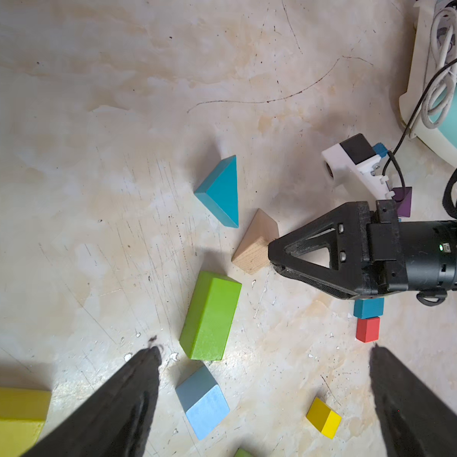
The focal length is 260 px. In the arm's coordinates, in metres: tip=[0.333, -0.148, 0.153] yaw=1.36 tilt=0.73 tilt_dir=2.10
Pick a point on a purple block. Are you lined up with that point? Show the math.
Purple block: pixel (405, 201)
Where the gripper would land if lowered straight down: (165, 284)
Offset right in the picture ≈ 0.321 m
Offset up in the picture ≈ 0.073 m
Picture right, in the arm's axes = (cos(yaw), sin(yaw)) = (cos(1.36), sin(1.36)) = (0.209, 0.978)
Picture up, in the arm's axes = (-sin(yaw), cos(yaw)) = (-0.978, 0.209)
Move = offset right × picture right + offset up × picture up = 0.321 × (0.209, 0.978) + 0.073 × (-0.978, 0.209) = (-0.004, 0.329) m
Target = tip + move = (0.333, -0.148) + (-0.004, 0.329) = (0.329, 0.181) m
Length of the move = √((-0.004)² + 0.329²) = 0.329 m
Lined up (within 0.02 m)? 0.329 ≥ 0.02, so no
